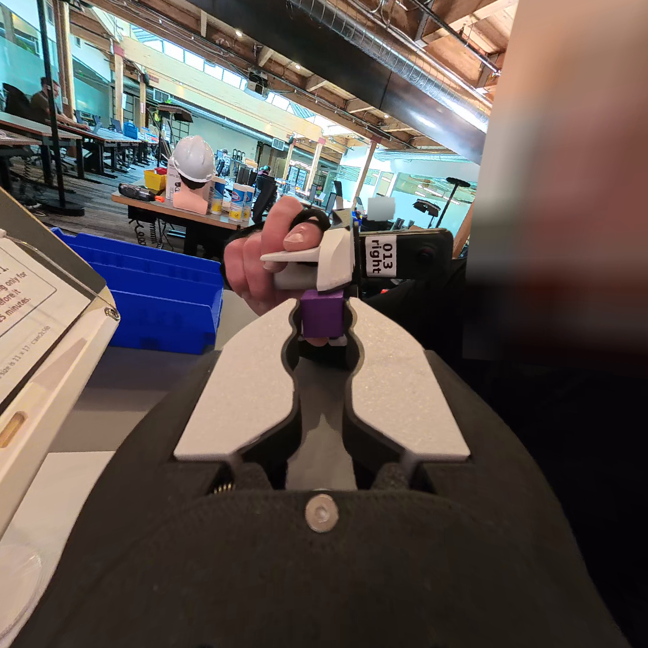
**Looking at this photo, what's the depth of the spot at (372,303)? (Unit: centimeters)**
50.5 centimeters

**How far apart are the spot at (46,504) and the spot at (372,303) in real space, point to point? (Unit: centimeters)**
46.7 centimeters

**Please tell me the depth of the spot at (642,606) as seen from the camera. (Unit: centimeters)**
24.8 centimeters

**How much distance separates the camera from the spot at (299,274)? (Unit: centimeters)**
20.8 centimeters

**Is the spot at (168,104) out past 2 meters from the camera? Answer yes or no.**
yes

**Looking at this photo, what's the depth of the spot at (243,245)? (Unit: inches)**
8.5 inches

